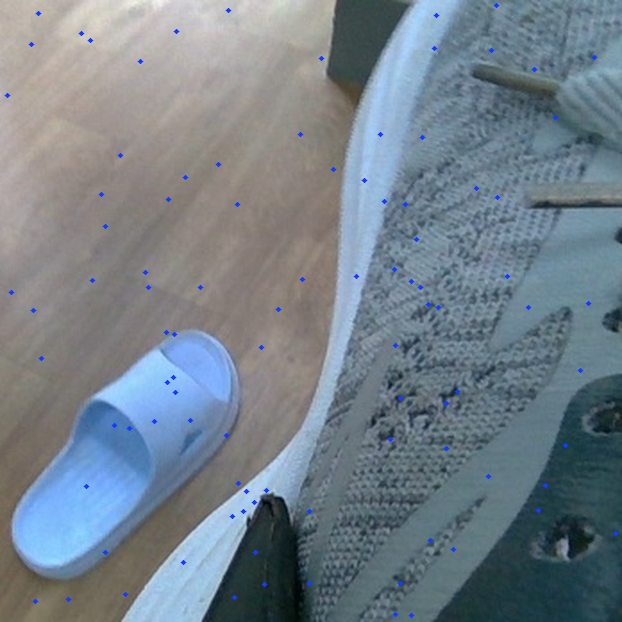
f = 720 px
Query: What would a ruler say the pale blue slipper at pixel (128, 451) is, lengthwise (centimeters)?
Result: 23.4 centimeters
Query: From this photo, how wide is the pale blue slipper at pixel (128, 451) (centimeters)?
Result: 10.0 centimeters
